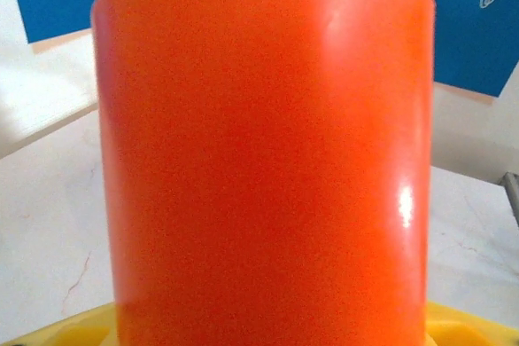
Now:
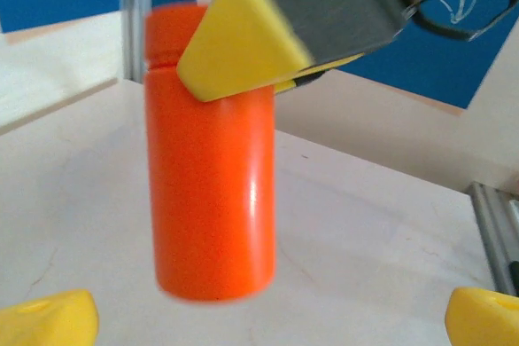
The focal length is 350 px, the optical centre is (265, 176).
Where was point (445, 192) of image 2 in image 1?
[477, 185]
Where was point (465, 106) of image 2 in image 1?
[496, 94]
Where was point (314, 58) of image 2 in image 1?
moved
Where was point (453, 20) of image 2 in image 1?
[483, 5]
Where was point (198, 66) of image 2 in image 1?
moved
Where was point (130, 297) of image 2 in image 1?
hidden
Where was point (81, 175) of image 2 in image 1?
hidden
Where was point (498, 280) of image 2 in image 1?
out of view
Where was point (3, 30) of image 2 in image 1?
[30, 39]
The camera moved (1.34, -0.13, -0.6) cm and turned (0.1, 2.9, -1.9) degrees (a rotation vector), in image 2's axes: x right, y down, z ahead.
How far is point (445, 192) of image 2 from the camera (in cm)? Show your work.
Same point in image 1: (477, 185)
Lens distortion: small
Corrected for the turn = (477, 185) rotated by (-0.1, -2.9, 1.9) degrees = (453, 192)
Shift in x = 453 - 445 = 8 px, too small to triangulate
Depth by eye ~ 60.6 cm
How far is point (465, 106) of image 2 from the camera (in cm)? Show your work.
Same point in image 1: (496, 94)
Lens distortion: small
Corrected for the turn = (496, 94) rotated by (-0.1, -2.9, 1.9) degrees = (474, 104)
Shift in x = 474 - 465 = 9 px, too small to triangulate
Depth by eye ~ 60.2 cm
